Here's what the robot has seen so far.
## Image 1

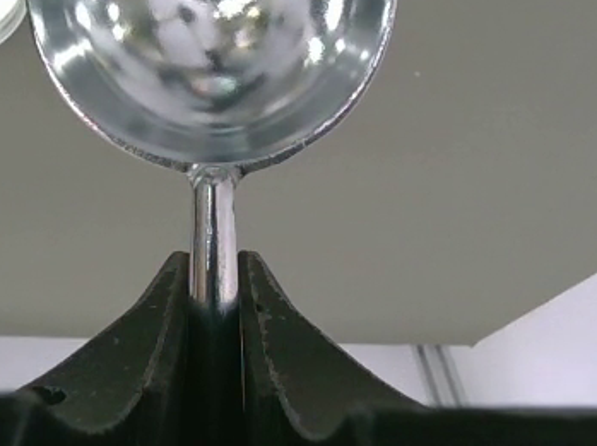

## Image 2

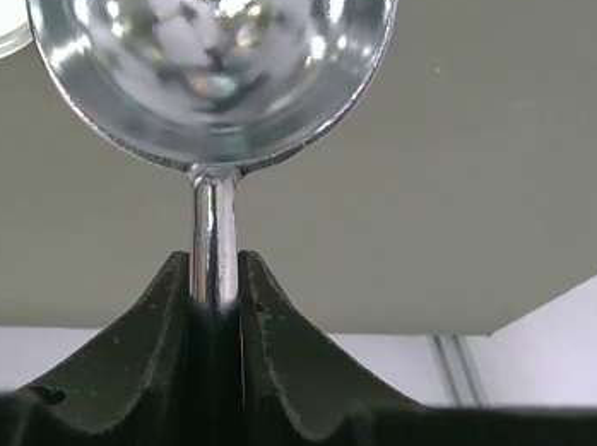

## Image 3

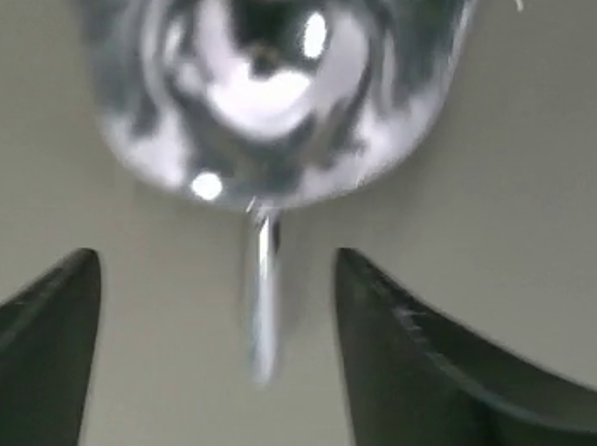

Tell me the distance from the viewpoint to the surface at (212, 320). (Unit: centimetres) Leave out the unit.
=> 19
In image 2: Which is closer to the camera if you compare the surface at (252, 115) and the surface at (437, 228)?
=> surface at (252, 115)
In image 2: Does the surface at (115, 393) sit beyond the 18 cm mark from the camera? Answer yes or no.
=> No
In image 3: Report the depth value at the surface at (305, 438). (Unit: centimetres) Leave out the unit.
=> 22
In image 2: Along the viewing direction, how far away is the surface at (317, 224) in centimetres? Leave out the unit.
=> 48
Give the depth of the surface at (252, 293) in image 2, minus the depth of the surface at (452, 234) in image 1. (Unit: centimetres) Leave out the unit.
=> -42
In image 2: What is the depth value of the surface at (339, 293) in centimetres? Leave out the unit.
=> 60
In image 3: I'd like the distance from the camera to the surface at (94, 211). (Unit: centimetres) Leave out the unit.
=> 17
